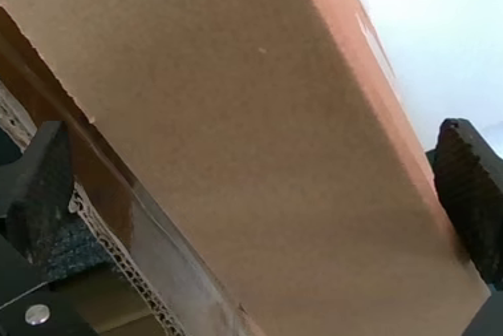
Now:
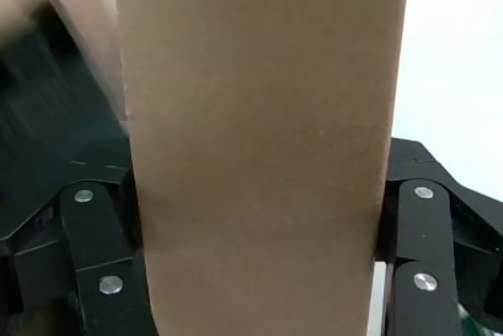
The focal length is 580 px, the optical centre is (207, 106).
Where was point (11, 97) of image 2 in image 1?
out of view
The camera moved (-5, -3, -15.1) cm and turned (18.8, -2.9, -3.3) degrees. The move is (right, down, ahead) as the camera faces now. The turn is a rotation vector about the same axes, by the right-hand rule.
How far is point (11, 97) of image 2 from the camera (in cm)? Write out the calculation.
Match in image 1: out of view, so can't triangulate
Estimated depth ≈ 51.2 cm
